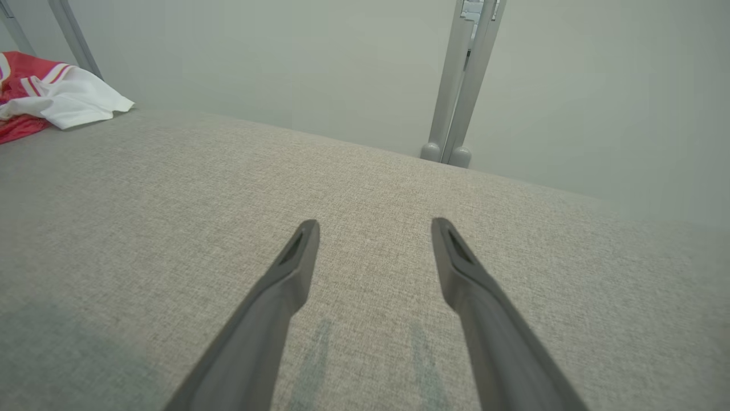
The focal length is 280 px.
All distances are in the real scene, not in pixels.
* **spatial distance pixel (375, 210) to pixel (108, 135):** 29.1 centimetres
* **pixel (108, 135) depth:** 28.0 centimetres
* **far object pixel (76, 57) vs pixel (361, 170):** pixel (76, 57)
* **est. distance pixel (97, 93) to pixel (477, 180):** 44.8 centimetres
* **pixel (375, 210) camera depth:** 20.8 centimetres
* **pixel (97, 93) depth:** 32.5 centimetres
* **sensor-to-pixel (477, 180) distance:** 26.9 centimetres
